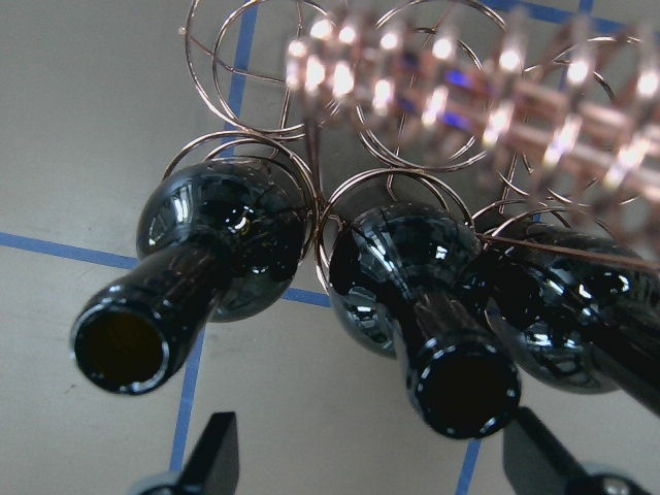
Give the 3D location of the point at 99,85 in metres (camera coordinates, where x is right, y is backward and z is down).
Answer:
(-0.172, -0.353, -0.120)

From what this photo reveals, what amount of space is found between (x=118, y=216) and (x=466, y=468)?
348 mm

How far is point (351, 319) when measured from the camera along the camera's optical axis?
0.212 metres

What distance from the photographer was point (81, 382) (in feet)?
1.281

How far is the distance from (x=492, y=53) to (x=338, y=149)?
0.424 feet

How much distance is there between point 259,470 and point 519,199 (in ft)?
0.993

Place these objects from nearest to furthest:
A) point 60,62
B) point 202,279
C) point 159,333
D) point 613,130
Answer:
1. point 159,333
2. point 202,279
3. point 613,130
4. point 60,62

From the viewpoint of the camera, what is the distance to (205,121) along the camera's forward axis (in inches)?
14.05

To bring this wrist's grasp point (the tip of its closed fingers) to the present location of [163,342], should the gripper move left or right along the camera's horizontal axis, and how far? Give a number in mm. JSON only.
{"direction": "left", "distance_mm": 52}

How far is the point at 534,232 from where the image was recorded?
249mm

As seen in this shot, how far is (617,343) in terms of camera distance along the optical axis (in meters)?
0.176

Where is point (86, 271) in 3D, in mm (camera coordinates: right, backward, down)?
(-193, -376, 19)

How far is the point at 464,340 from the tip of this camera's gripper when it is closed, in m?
0.057

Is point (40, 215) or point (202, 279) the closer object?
point (202, 279)

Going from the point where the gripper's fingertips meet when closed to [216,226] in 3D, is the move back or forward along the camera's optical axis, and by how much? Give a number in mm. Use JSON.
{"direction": "forward", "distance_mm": 24}

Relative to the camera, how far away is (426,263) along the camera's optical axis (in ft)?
0.634

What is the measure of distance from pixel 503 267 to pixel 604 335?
0.068 meters

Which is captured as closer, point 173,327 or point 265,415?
point 173,327

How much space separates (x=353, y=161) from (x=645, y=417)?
0.319 meters

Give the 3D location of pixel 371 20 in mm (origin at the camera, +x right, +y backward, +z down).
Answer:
(29, -345, -164)

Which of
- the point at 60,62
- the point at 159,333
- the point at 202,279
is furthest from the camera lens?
the point at 60,62

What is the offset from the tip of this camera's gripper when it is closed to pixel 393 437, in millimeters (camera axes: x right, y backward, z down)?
(39, -236, 99)

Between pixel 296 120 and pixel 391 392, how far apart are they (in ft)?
0.746

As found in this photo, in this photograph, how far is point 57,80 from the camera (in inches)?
13.90

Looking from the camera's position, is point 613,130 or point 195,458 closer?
point 195,458

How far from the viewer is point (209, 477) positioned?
11.5 centimetres

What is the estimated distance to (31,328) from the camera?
38.4 centimetres
